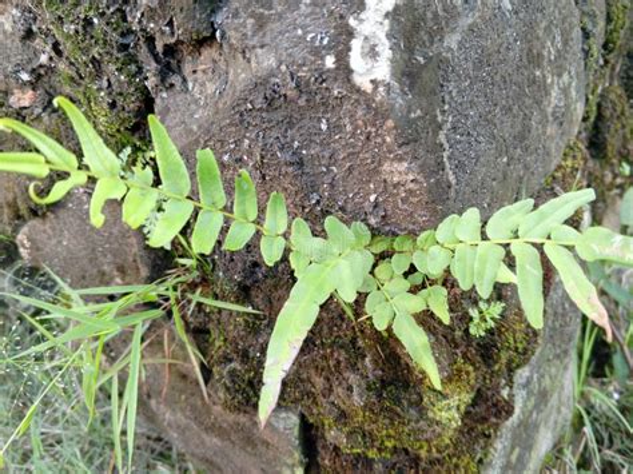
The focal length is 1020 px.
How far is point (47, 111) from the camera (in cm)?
65.4
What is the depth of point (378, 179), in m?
0.566
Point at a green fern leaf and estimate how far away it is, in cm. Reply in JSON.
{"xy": [293, 330], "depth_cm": 51.0}
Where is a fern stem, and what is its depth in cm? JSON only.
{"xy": [171, 195], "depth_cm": 51.0}
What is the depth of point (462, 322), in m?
0.606
